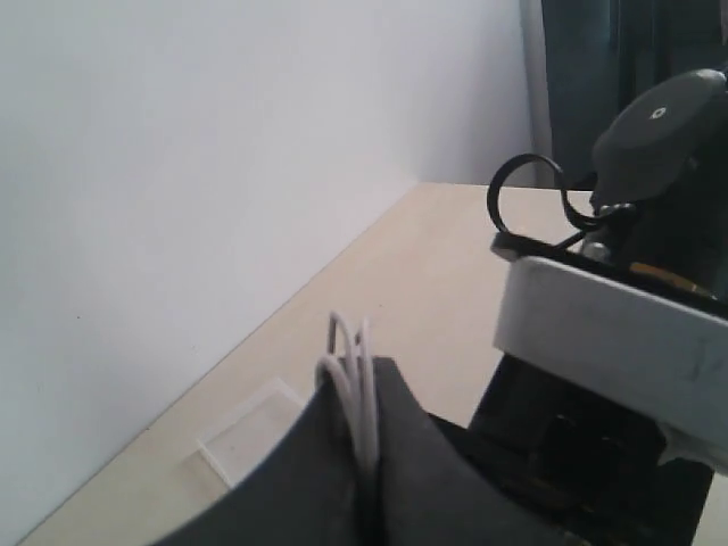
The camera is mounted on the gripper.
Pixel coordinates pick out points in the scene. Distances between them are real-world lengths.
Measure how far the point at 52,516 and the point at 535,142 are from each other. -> Around 135.3 centimeters.
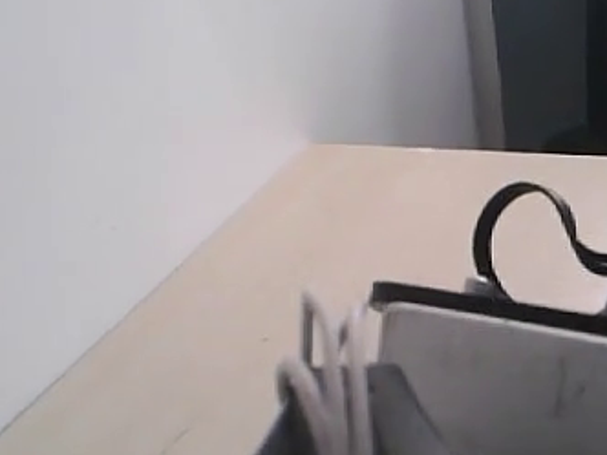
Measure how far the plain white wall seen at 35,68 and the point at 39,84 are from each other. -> Around 1.3 centimeters.
